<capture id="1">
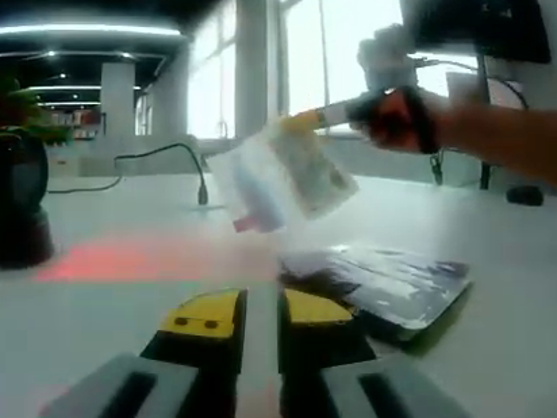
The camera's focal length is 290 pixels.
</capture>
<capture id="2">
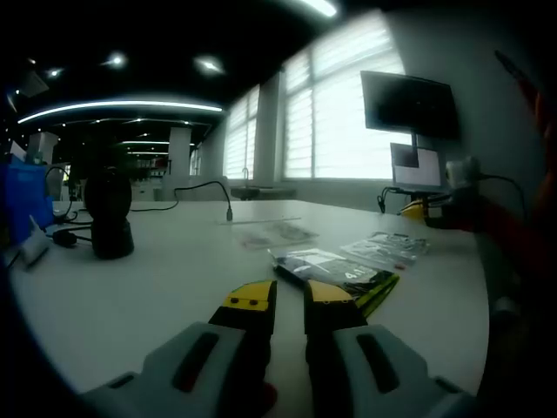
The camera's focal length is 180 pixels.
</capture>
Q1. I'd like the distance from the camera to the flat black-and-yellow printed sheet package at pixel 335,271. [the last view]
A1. 220 mm

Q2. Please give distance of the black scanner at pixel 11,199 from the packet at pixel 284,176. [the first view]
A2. 320 mm

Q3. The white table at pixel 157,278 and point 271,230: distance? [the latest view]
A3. 330 mm

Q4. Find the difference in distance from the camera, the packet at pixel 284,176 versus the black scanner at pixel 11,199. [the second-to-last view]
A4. 187 mm

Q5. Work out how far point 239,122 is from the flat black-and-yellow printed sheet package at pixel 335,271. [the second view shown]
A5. 3888 mm

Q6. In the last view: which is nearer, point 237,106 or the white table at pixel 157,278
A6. the white table at pixel 157,278

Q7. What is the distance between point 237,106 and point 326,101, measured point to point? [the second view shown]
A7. 2614 mm

